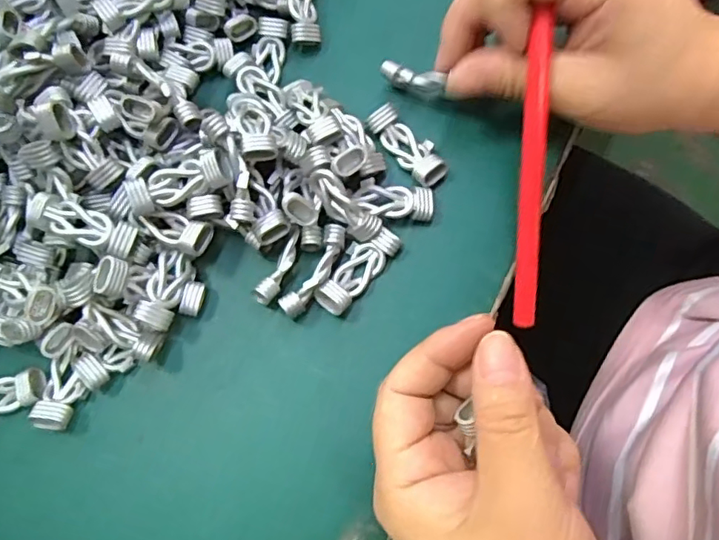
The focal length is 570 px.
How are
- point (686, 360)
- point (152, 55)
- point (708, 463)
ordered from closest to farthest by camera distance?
point (708, 463) < point (152, 55) < point (686, 360)

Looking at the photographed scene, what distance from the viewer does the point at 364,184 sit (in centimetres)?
26.0

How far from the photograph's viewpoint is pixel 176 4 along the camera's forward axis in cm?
28.0

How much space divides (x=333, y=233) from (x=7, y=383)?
155 mm

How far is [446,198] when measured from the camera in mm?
268

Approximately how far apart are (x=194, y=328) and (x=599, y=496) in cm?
22.8

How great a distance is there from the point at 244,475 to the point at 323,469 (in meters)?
0.033

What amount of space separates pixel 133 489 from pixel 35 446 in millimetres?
46

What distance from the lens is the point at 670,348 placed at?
0.345 metres

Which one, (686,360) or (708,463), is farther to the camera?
(686,360)

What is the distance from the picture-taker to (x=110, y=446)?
24.2 centimetres

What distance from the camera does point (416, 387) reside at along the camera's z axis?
0.200 m

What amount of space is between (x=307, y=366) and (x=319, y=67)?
151 mm

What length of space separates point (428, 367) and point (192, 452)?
112mm

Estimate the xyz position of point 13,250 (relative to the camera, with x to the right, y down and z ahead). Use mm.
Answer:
(-151, -9, 249)

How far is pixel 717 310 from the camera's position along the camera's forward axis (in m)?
0.345

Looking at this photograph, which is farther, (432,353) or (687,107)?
(687,107)

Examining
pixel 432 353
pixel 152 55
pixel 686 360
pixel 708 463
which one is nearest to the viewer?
pixel 432 353

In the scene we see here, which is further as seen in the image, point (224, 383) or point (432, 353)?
point (224, 383)

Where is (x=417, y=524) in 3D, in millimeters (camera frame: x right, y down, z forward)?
(19, 81, 183)

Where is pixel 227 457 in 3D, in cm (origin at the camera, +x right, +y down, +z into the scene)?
(-5.5, 7.8, 23.9)

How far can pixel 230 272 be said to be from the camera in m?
0.261

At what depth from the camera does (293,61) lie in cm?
29.1
